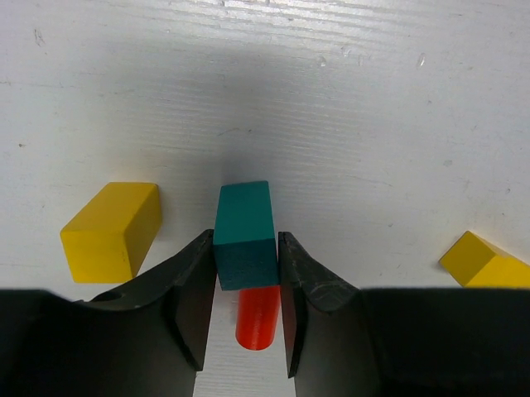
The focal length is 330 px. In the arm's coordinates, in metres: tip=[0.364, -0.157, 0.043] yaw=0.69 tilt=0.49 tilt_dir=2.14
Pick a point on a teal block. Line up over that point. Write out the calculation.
Teal block: at (243, 235)
Where the gripper would land: (247, 238)
Offset right in the image ≈ -0.002 m
Offset up in the image ≈ 0.011 m
Image right, in the arm's axes = (cos(yaw), sin(yaw)) = (cos(0.69), sin(0.69)) = (0.771, 0.637)
Image up, in the arm's axes = (-sin(yaw), cos(yaw)) = (-0.637, 0.771)
Move = offset right · image right + offset up · image up = -0.002 · (0.771, 0.637) + 0.011 · (-0.637, 0.771) = (-0.009, 0.007) m
New position = tip + move = (0.364, -0.157) + (-0.009, 0.007) = (0.355, -0.150) m
Length of the move = √((-0.009)² + 0.007²) = 0.011 m
Lined up before the move (within 0.02 m)? 0.011 < 0.02, so yes
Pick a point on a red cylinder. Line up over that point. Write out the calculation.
Red cylinder: at (258, 309)
Where the gripper would land: (247, 238)
Offset right in the image ≈ 0.005 m
Offset up in the image ≈ -0.051 m
Image right, in the arm's axes = (cos(yaw), sin(yaw)) = (cos(0.69), sin(0.69)) = (0.771, 0.637)
Image up, in the arm's axes = (-sin(yaw), cos(yaw)) = (-0.637, 0.771)
Move = offset right · image right + offset up · image up = 0.005 · (0.771, 0.637) + (-0.051) · (-0.637, 0.771) = (0.036, -0.036) m
New position = tip + move = (0.364, -0.157) + (0.036, -0.036) = (0.400, -0.193) m
Length of the move = √(0.036² + (-0.036)²) = 0.051 m
Lined up before the move (within 0.02 m)? 0.051 ≥ 0.02, so no
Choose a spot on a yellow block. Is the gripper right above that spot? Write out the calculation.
Yellow block: at (108, 239)
Where the gripper would land: (247, 238)
Offset right in the image ≈ -0.054 m
Offset up in the image ≈ 0.012 m
Image right, in the arm's axes = (cos(yaw), sin(yaw)) = (cos(0.69), sin(0.69)) = (0.771, 0.637)
Image up, in the arm's axes = (-sin(yaw), cos(yaw)) = (-0.637, 0.771)
Move = offset right · image right + offset up · image up = -0.054 · (0.771, 0.637) + 0.012 · (-0.637, 0.771) = (-0.049, -0.025) m
New position = tip + move = (0.364, -0.157) + (-0.049, -0.025) = (0.315, -0.182) m
Length of the move = √((-0.049)² + (-0.025)²) = 0.055 m
Lined up (within 0.02 m)? 0.055 ≥ 0.02, so no
